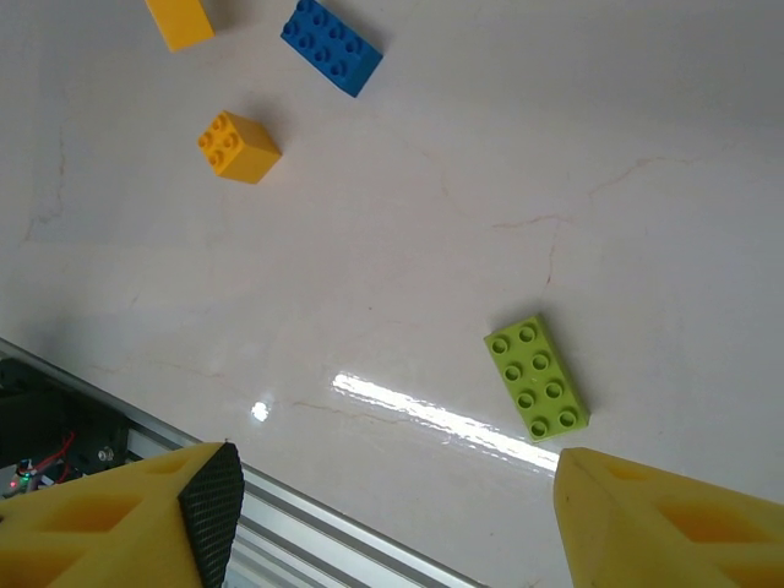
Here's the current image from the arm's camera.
What's the camera depth reading for the blue brick seen at column 314, row 31 in centimeters?
31 centimetres.
What's the camera depth reading for the lime green brick seen at column 529, row 364 in centimeters?
26 centimetres.
Should the jaws be shifted right to match up with the blue brick seen at column 314, row 31?
No.
From the hand camera, give the blue brick seen at column 314, row 31's vertical offset from the gripper centerline. Use centimeters.
8 centimetres up.
